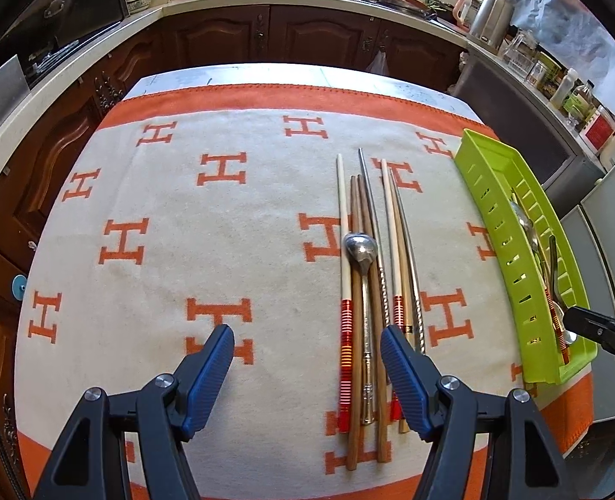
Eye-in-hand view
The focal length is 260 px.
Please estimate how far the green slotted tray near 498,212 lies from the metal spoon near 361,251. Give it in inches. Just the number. 6.5
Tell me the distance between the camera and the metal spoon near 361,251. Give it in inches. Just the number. 7.5
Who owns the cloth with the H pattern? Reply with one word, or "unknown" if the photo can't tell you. Unknown
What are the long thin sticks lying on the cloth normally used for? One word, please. Eating
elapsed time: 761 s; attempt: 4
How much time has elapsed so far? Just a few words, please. 761 seconds
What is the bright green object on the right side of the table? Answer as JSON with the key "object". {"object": "basket"}
